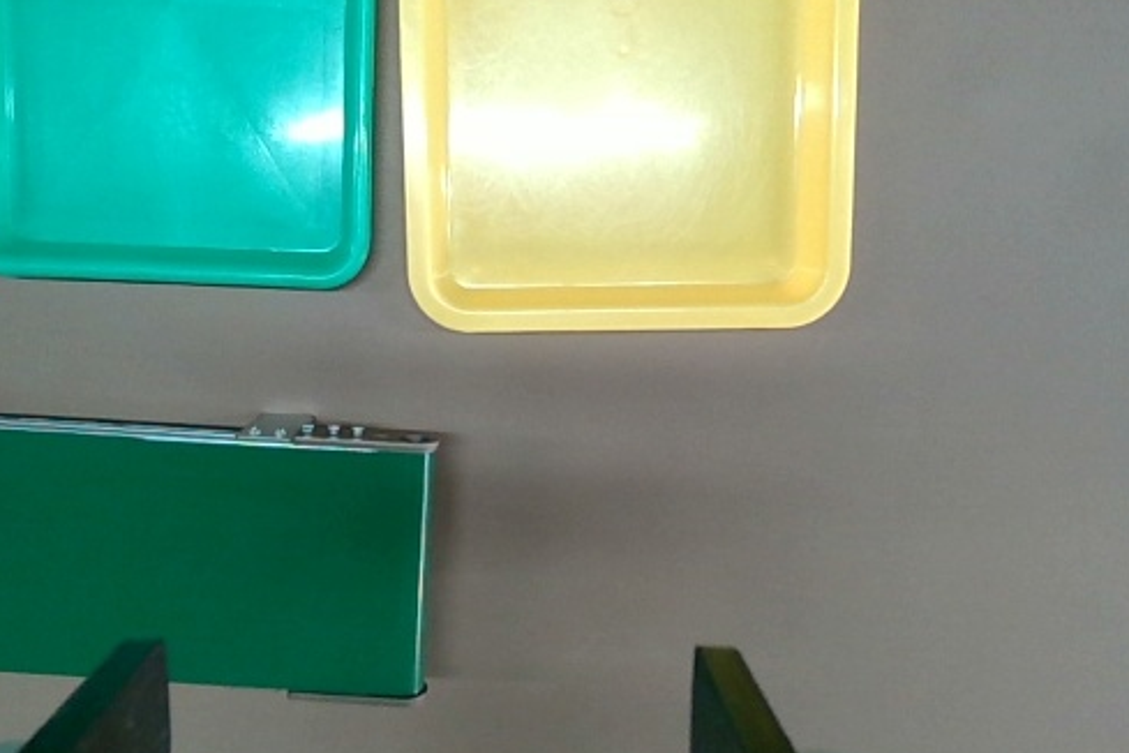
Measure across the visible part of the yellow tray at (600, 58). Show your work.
True span: about 26.2 cm
Opposite edges: (402, 58), (853, 58)
Span in the image = 853 - 402 = 451 px
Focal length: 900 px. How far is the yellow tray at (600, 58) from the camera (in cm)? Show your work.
Depth = focal length * true span / span in the image = 900 * 26.2 / 451 = 52.3 cm
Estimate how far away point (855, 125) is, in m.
0.546
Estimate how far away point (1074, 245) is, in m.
0.553
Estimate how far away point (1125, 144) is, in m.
0.544
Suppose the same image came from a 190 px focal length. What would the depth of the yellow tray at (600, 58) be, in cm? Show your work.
Depth = focal length * true span / span in the image = 190 * 26.2 / 451 = 11.0 cm
